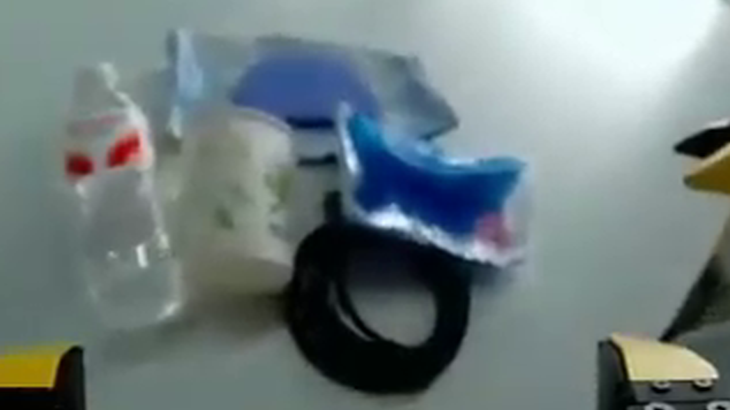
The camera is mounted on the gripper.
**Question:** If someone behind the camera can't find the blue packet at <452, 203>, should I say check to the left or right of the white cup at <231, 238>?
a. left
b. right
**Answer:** b. right

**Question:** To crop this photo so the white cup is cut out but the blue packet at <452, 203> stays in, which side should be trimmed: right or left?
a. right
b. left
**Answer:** b. left

